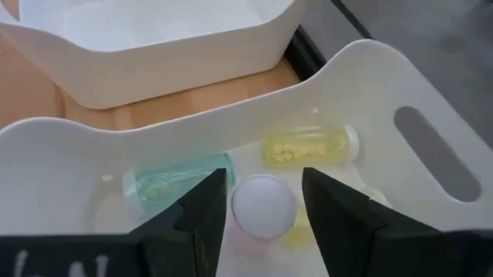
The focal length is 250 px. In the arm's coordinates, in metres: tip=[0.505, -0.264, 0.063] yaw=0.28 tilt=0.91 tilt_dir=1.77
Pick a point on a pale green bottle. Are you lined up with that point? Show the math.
Pale green bottle: pixel (179, 185)
Going straight down, the gripper lands at: (271, 181)
Gap right in the picture ≈ -0.048 m
Gap up in the picture ≈ 0.015 m
Picture right, in the arm's axes = (cos(yaw), sin(yaw)) = (cos(0.28), sin(0.28)) = (0.961, 0.276)
Picture up, in the arm's axes = (-sin(yaw), cos(yaw)) = (-0.276, 0.961)
Move = gap right × picture right + gap up × picture up = -0.048 × (0.961, 0.276) + 0.015 × (-0.276, 0.961) = (-0.050, 0.001) m
New position = tip + move = (0.505, -0.264) + (-0.050, 0.001) = (0.455, -0.263) m
Length of the move = √((-0.050)² + 0.001²) = 0.050 m
Lined up (within 0.02 m)? 0.050 ≥ 0.02, so no
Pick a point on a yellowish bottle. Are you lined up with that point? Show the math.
Yellowish bottle: pixel (308, 145)
Going straight down, the gripper lands at: (271, 181)
Gap right in the picture ≈ 0.039 m
Gap up in the picture ≈ 0.049 m
Picture right, in the arm's axes = (cos(yaw), sin(yaw)) = (cos(0.28), sin(0.28)) = (0.961, 0.276)
Picture up, in the arm's axes = (-sin(yaw), cos(yaw)) = (-0.276, 0.961)
Move = gap right × picture right + gap up × picture up = 0.039 × (0.961, 0.276) + 0.049 × (-0.276, 0.961) = (0.024, 0.058) m
New position = tip + move = (0.505, -0.264) + (0.024, 0.058) = (0.529, -0.206) m
Length of the move = √(0.024² + 0.058²) = 0.063 m
Lined up (within 0.02 m)? 0.063 ≥ 0.02, so no
